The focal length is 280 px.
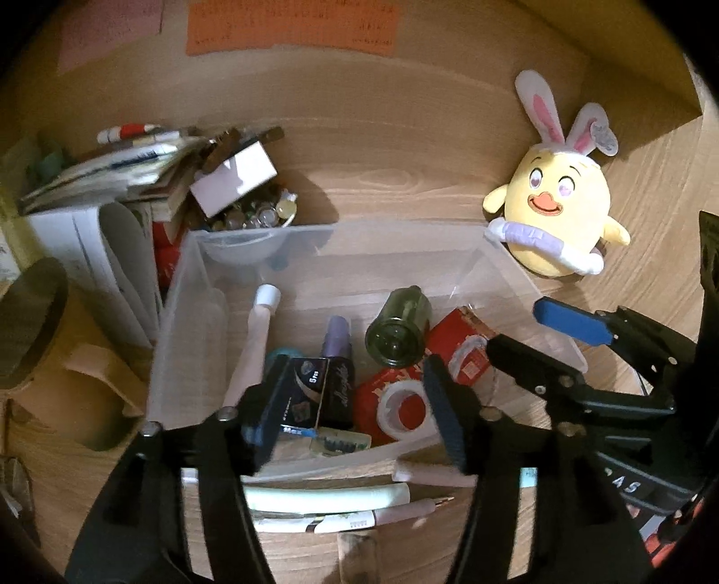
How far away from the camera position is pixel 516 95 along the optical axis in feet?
0.830

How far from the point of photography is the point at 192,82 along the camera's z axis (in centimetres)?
17.2

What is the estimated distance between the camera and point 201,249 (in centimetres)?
17.7

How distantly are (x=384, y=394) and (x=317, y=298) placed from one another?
108 millimetres

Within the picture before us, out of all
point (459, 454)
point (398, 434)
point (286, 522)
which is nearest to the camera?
point (459, 454)

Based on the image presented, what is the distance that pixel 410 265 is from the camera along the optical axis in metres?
0.250

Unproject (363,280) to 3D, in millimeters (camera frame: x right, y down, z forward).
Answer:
(3, -9, 250)

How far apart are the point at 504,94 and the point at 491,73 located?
0.037 m

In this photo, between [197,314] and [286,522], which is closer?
[286,522]

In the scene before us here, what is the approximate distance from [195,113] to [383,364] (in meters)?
0.290

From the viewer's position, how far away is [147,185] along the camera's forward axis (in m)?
0.123

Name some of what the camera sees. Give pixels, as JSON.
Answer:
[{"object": "clear plastic bin", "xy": [250, 251]}]

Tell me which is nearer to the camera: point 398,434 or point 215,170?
point 398,434

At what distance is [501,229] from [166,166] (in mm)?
351

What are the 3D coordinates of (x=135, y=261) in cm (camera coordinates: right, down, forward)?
(-16.3, -2.1, 15.2)

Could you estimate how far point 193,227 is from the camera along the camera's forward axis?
21.0 cm

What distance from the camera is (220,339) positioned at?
19.5cm

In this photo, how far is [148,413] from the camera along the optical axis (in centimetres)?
8.6
